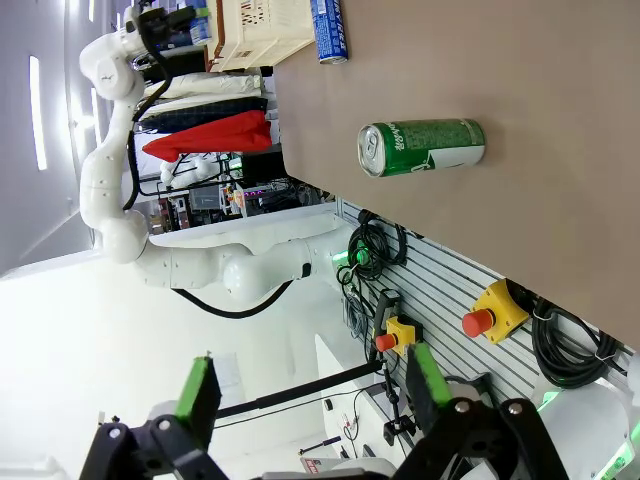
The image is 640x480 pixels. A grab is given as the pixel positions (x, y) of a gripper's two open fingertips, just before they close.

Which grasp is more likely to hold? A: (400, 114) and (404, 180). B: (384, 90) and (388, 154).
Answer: A

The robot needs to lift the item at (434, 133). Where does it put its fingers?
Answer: [[392, 111], [401, 184]]

